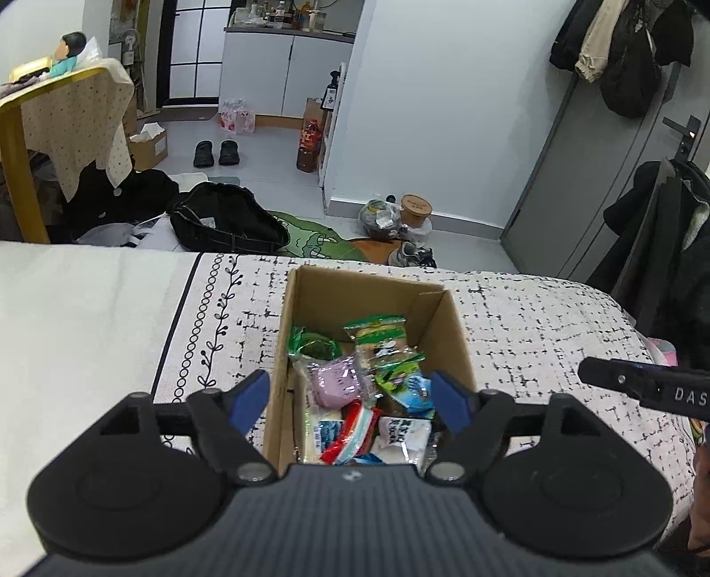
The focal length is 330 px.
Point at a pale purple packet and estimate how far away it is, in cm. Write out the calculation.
Position in the image: (336, 381)
Edges: (313, 391), (358, 377)
Apparent size = √((358 − 313)² + (391 − 377)²) = 47 px
Physical size ≈ 3.9 cm
Distance = focal length × physical size / apparent size = 330 × 3.9 / 47 = 27.4 cm
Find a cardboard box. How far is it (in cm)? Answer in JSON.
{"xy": [324, 299], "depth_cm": 32.3}
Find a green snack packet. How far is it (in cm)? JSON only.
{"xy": [304, 343], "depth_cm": 31.2}
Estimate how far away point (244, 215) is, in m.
1.004
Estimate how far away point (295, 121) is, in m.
2.147
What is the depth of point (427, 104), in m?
1.122
